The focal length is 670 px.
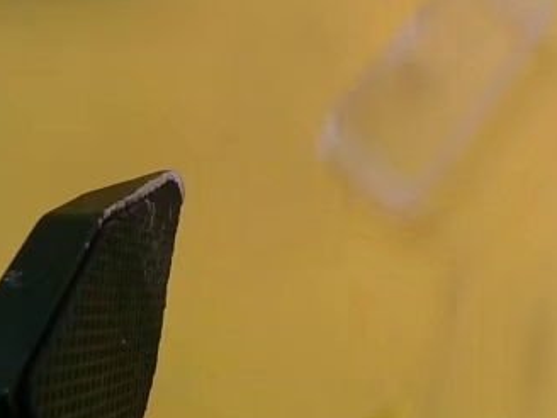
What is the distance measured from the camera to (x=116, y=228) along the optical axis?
0.08m

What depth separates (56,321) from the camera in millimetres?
65

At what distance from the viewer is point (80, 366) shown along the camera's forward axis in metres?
0.07

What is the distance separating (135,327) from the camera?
0.280ft

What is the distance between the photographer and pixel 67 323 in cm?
6.7

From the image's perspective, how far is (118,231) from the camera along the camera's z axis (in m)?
0.08

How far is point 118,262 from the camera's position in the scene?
3.12 inches
